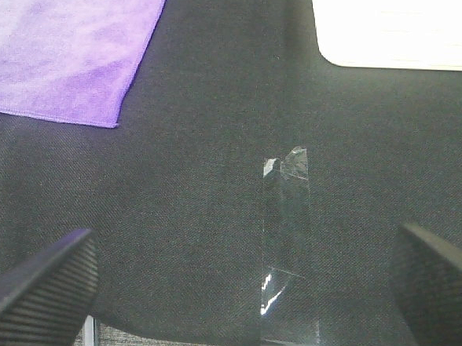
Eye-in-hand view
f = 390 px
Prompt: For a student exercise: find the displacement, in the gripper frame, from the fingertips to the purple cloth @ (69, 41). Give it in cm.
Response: left 19.2; up 3.0; forward 37.7

